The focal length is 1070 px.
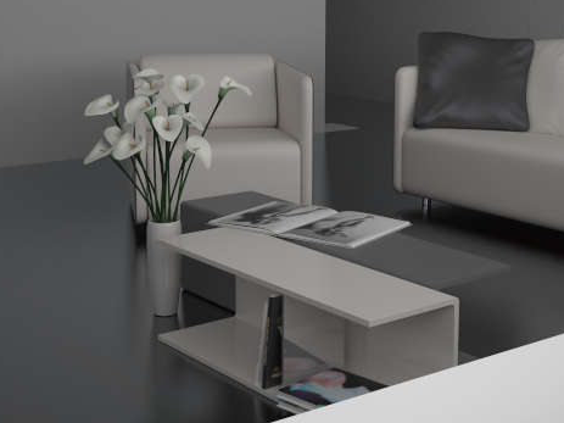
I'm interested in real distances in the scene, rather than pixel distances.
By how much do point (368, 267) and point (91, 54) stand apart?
12.2 ft

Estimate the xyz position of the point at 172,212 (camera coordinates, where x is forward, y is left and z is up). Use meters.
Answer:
(4.55, 0.45, 0.00)

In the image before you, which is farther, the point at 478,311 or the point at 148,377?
the point at 478,311

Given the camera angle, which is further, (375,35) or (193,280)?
(375,35)

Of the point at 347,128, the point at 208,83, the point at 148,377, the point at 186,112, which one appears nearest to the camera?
the point at 148,377

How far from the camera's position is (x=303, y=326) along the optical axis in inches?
114

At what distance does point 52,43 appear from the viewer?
614cm

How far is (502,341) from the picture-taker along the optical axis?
10.8ft

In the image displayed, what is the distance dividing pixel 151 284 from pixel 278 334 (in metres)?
0.78

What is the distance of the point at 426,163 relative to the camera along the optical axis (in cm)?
491

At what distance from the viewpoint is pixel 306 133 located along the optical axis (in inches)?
180

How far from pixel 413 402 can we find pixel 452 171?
13.8ft

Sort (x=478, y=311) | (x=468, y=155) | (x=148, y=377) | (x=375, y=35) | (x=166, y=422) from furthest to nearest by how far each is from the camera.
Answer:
(x=375, y=35)
(x=468, y=155)
(x=478, y=311)
(x=148, y=377)
(x=166, y=422)

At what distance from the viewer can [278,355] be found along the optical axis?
2.89m

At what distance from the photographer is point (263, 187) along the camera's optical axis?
15.1ft

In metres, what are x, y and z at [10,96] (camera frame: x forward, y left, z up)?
(6.06, 1.51, 0.64)

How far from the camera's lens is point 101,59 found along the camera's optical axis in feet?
20.7

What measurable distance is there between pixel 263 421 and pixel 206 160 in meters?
0.91

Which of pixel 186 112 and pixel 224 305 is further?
pixel 224 305

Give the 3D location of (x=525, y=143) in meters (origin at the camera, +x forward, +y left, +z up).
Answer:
(4.53, -1.04, 0.29)

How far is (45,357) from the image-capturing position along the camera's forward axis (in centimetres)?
321

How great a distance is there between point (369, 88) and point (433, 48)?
4.10 meters

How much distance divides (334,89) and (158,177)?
5.18 metres
